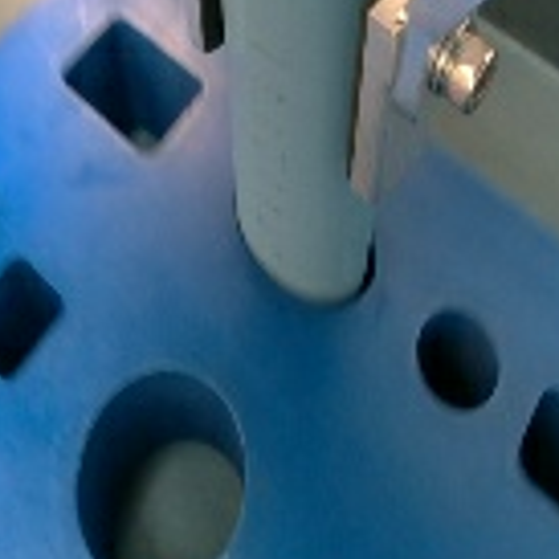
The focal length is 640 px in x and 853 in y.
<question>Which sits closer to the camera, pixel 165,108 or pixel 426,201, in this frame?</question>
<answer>pixel 426,201</answer>
